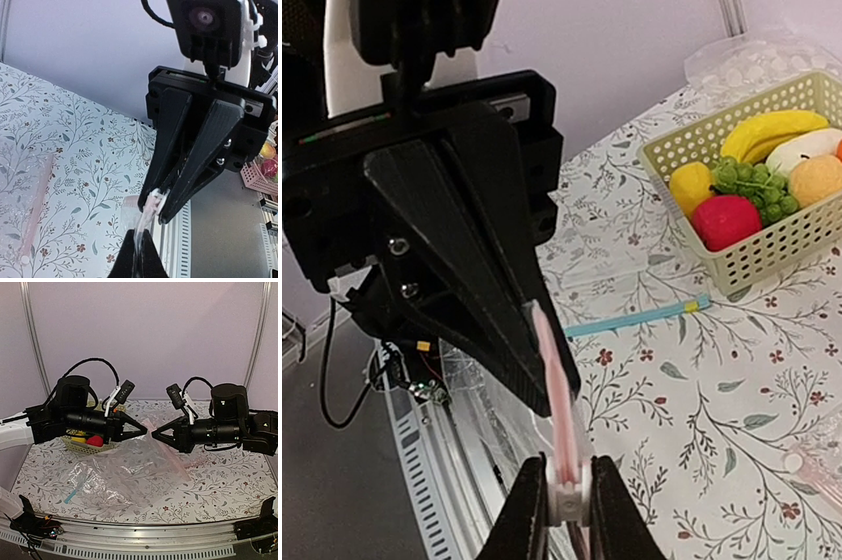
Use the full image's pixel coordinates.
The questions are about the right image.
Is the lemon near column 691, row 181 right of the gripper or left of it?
Right

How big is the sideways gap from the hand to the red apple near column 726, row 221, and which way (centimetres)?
Right: 16.4 centimetres

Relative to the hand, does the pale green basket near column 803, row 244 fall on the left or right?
Right

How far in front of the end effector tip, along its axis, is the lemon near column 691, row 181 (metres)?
Approx. 0.413 metres

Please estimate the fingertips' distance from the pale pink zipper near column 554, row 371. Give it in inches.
Approx. 1.0 inches

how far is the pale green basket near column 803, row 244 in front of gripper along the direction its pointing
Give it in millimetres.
Approx. 313 millimetres

